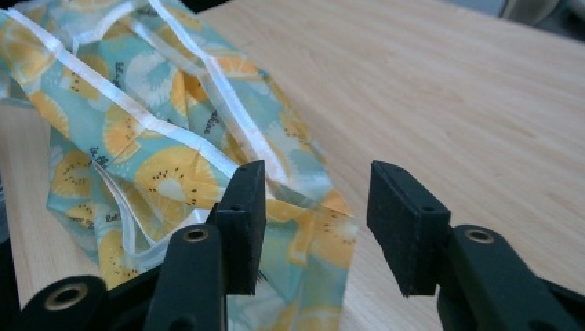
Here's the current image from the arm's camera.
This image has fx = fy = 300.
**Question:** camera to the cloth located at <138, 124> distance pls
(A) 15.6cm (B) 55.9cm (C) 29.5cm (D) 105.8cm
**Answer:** (A)

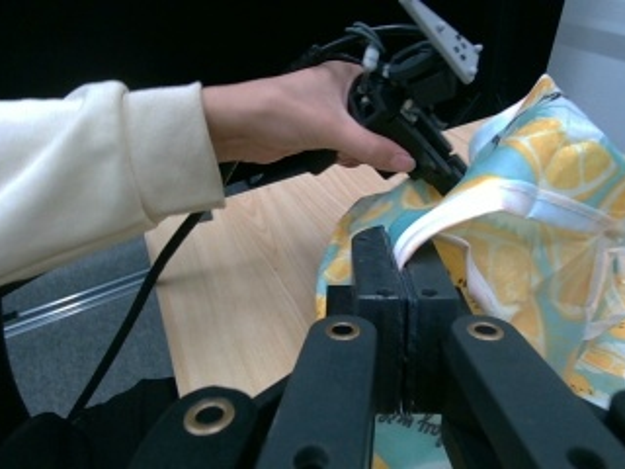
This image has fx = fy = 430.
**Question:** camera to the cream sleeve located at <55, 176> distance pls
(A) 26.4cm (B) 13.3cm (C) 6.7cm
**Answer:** (A)

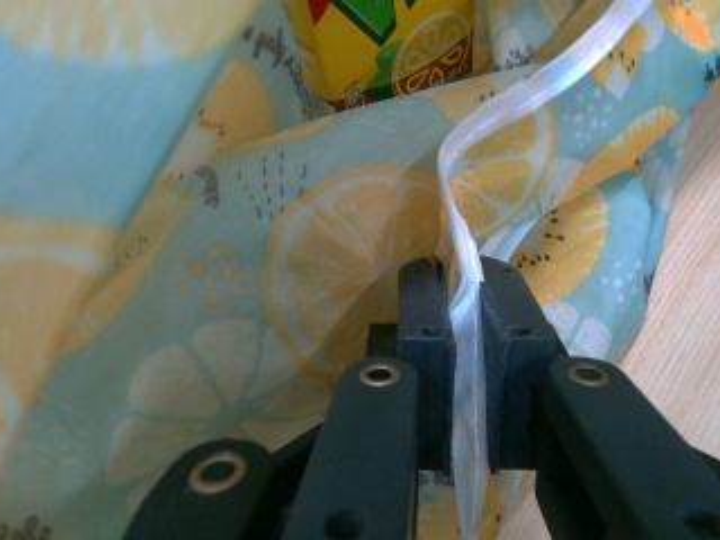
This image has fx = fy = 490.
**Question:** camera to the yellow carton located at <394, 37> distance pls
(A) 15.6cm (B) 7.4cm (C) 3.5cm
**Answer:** (A)

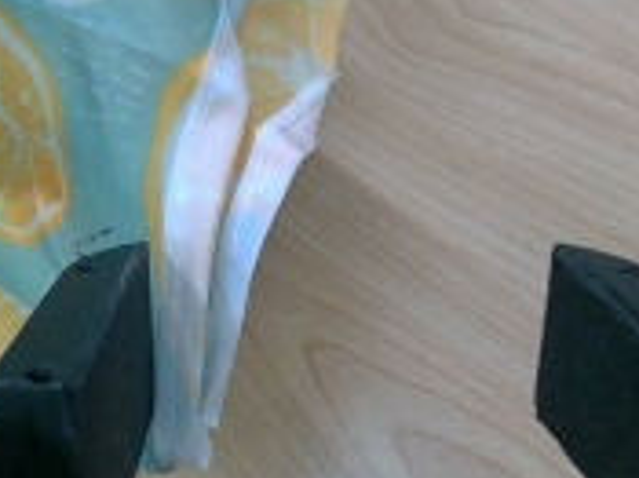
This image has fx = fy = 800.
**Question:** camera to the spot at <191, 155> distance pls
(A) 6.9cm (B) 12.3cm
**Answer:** (B)

